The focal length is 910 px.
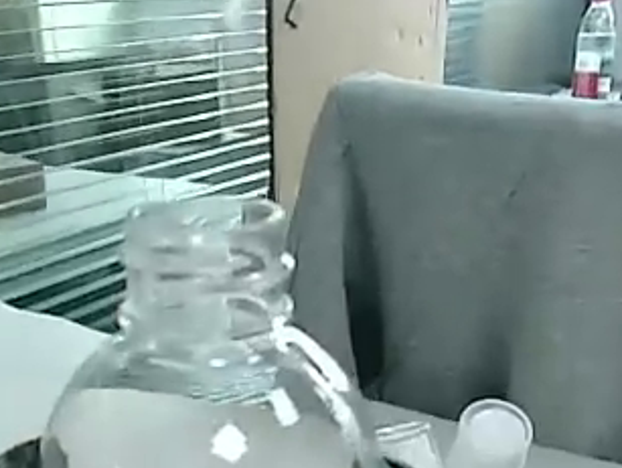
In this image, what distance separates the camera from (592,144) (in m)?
0.474

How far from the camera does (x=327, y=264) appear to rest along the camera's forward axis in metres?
0.606

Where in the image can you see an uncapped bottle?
(201, 369)

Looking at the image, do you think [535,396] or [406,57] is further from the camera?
[406,57]

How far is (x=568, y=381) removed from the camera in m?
0.511

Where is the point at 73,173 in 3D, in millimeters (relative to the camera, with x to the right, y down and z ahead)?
(-266, -69, 1019)

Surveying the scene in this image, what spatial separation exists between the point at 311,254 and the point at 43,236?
1.590ft

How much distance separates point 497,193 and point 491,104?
48mm

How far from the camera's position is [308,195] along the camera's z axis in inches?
23.72

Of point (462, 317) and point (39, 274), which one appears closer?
point (462, 317)

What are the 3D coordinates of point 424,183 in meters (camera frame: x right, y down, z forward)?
(0.066, -0.029, 0.549)

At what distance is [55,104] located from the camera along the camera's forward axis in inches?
38.96

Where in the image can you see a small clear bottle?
(487, 458)

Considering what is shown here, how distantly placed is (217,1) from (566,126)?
30.57 inches

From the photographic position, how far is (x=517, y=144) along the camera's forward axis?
0.500 metres

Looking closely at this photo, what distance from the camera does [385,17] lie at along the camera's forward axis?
1143 millimetres

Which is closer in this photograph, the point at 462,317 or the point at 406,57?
the point at 462,317

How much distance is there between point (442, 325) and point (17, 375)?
29.4 centimetres

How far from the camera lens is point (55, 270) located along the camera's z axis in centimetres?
100.8
